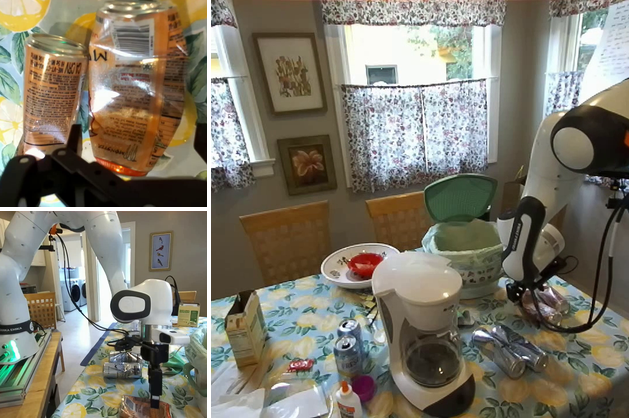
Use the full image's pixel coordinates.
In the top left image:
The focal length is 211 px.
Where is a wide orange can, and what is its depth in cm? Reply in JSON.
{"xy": [136, 94], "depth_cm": 16.7}
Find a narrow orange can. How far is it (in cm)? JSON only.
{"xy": [50, 104], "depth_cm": 18.0}
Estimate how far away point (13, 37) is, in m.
0.229
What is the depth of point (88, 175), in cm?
8.8
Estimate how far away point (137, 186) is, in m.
0.084
